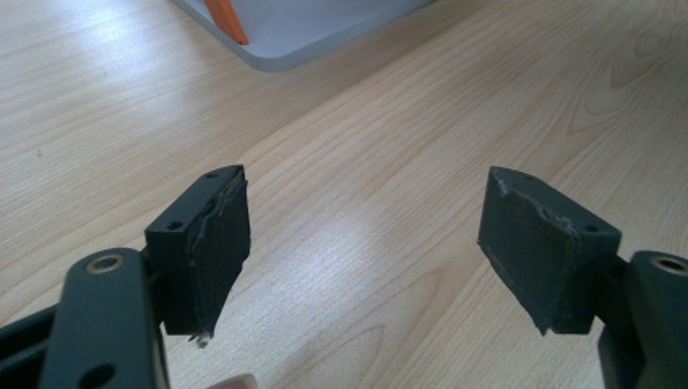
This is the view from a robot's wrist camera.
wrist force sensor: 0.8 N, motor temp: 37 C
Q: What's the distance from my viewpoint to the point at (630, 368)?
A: Approx. 2.5 inches.
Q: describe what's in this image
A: A dark two-finger gripper is open over a light wood-grain surface, with part of a grey object with a rounded corner and an orange piece at the top edge.
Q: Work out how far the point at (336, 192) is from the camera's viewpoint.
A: Approx. 7.8 inches.
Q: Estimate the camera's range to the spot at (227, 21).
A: Approx. 9.9 inches.
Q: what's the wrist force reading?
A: 0.8 N
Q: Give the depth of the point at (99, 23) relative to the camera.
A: Approx. 11.6 inches.
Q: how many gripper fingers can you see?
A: There are two gripper fingers in view.
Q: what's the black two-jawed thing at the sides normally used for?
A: Gripping and picking up objects
